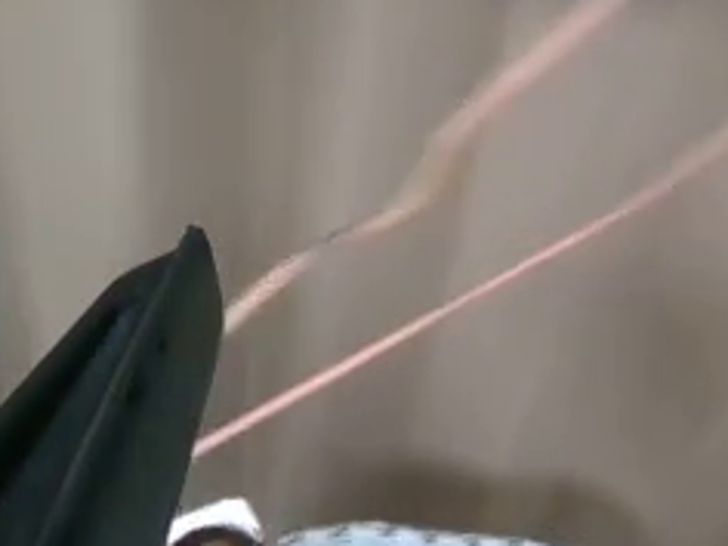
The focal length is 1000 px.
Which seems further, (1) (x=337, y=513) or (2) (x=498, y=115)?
(1) (x=337, y=513)

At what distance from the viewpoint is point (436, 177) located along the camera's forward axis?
75.2 cm

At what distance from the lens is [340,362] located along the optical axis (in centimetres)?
93.4

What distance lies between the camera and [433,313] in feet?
2.89

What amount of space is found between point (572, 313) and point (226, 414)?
36.4 cm

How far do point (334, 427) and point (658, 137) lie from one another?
0.47 metres

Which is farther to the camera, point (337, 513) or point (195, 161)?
point (337, 513)

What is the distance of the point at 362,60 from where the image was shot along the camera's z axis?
0.67m

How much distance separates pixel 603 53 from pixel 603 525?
0.72 meters

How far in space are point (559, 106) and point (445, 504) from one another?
60.2 cm

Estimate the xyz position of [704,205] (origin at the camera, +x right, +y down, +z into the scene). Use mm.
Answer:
(272, -54, 769)

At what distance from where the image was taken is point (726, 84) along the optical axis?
676 millimetres

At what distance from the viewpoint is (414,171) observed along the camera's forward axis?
74.7 cm

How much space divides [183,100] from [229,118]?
33 mm

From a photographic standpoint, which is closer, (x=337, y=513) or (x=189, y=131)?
(x=189, y=131)

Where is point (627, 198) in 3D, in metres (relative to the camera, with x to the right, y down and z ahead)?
(0.208, -0.058, 0.764)

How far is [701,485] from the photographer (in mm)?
1122

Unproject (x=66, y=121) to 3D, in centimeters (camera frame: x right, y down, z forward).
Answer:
(-19.3, -10.0, 71.2)

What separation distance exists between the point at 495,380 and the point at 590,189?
0.26 metres

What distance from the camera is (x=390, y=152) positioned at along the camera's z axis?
0.73 metres

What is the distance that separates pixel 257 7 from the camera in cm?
64.1
